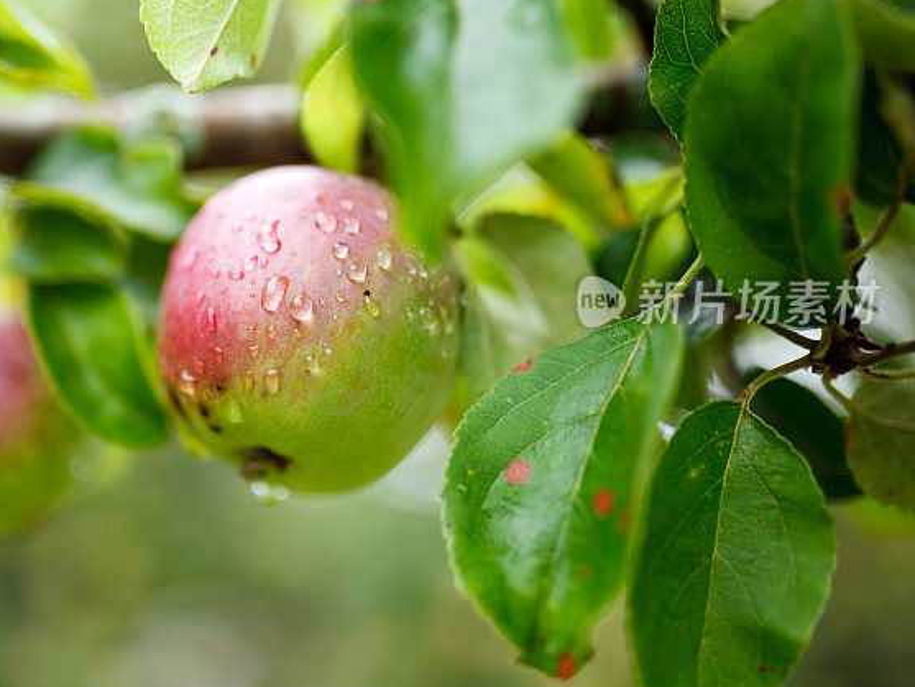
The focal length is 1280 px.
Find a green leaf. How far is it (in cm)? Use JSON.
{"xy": [556, 487], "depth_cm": 21.4}
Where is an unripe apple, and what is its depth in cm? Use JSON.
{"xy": [306, 331], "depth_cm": 24.3}
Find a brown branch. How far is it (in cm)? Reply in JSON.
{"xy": [217, 120], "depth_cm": 36.8}
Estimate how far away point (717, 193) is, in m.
0.21
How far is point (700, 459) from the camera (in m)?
0.22
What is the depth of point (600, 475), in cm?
21.0
